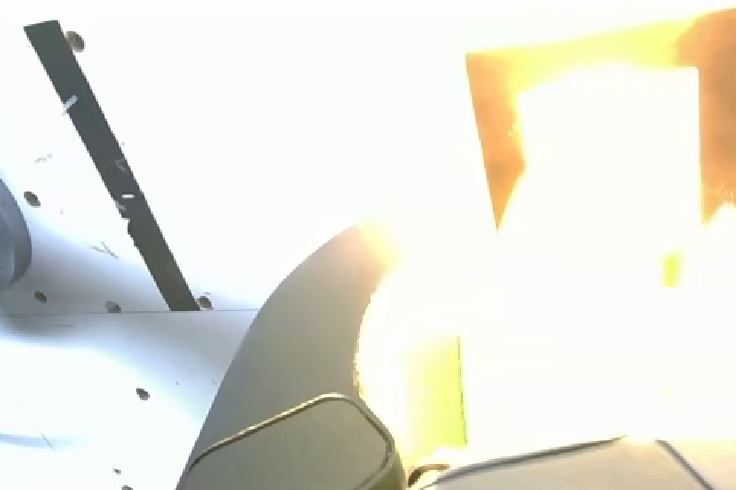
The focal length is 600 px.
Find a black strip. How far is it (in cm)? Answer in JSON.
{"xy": [113, 168], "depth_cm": 28.4}
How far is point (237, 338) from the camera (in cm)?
32.3
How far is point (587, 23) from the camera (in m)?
0.20
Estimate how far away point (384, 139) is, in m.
0.24
